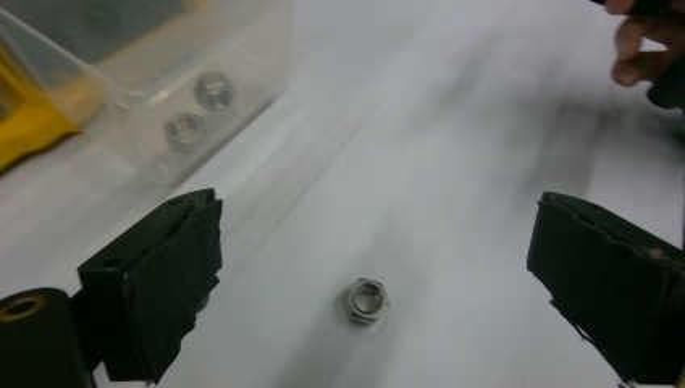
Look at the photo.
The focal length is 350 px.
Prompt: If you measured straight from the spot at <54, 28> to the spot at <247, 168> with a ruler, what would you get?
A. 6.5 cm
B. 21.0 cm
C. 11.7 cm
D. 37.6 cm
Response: C

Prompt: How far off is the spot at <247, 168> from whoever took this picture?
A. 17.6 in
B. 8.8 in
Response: B

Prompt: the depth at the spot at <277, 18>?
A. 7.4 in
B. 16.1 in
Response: A

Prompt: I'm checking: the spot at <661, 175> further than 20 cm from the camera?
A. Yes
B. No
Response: A

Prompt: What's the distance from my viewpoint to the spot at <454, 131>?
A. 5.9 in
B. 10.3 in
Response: B

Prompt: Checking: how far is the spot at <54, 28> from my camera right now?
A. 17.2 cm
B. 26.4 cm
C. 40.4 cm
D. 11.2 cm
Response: A

